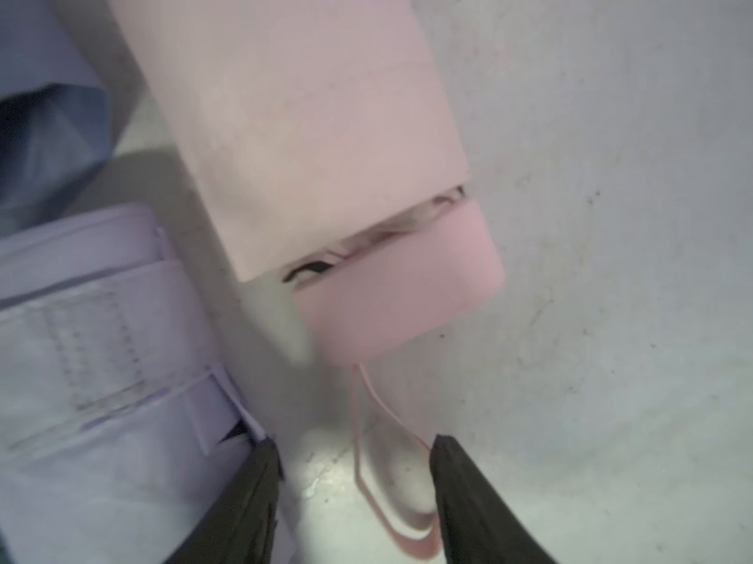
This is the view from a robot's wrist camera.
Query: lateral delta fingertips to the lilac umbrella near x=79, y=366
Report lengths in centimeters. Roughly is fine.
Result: left 7 cm
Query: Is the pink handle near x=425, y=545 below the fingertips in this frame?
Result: yes
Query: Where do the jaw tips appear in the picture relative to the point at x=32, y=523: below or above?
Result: above
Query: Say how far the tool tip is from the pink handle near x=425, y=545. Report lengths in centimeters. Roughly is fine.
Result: about 4 cm
